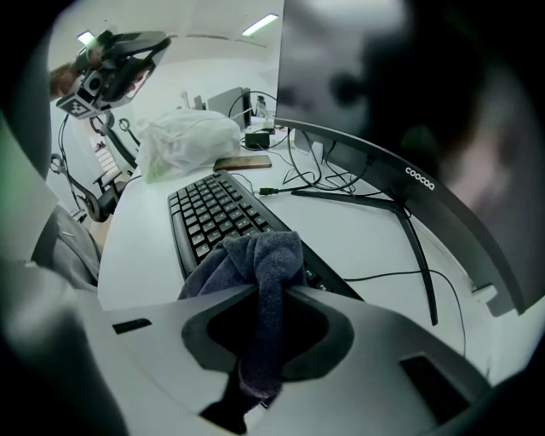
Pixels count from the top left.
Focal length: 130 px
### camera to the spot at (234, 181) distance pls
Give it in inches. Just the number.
9.1

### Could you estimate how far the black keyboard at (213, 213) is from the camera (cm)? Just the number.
17.4

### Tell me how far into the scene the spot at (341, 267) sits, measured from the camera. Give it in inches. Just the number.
5.7

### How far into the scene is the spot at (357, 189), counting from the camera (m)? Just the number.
0.257

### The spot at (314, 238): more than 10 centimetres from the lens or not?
Yes

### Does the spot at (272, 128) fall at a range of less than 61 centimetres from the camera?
Yes

